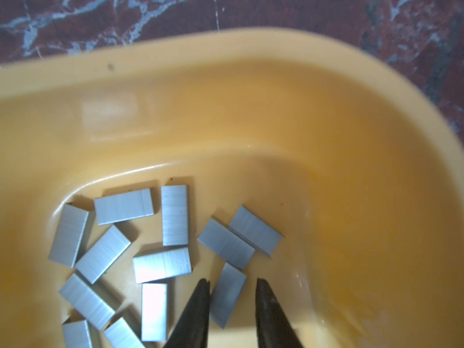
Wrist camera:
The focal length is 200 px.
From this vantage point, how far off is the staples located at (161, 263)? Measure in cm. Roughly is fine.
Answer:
about 10 centimetres
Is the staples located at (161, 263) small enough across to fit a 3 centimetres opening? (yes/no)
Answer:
yes
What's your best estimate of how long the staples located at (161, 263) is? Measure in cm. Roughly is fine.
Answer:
about 3 centimetres
